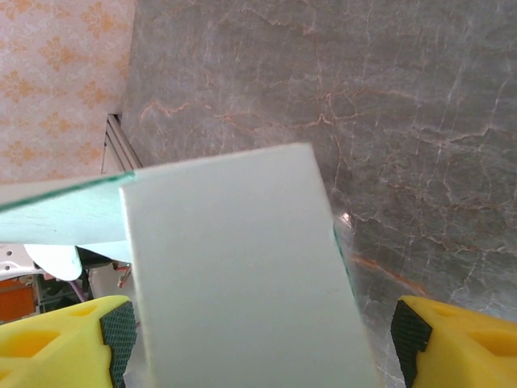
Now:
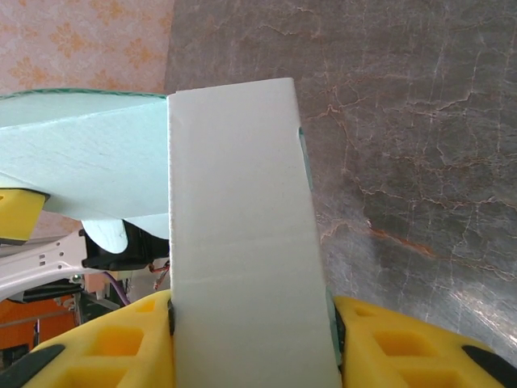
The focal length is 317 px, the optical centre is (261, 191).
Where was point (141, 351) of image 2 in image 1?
on the gripper
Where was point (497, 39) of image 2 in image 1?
out of view
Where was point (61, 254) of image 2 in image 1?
[9, 253]
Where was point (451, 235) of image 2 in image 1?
[451, 279]
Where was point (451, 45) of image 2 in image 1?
[471, 69]
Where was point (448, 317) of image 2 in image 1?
hidden
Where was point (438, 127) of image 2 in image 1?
[446, 160]
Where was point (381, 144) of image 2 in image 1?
[379, 168]
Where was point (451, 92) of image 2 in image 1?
[465, 123]
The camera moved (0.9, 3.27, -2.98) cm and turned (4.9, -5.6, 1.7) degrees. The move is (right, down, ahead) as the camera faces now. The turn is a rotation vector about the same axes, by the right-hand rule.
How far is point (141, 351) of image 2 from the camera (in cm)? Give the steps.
Match in image 1: it moves with the camera, so can't triangulate
Depth ≈ 6.1 cm
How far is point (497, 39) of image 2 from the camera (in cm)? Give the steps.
Match in image 1: out of view, so can't triangulate
Depth ≈ 16.2 cm
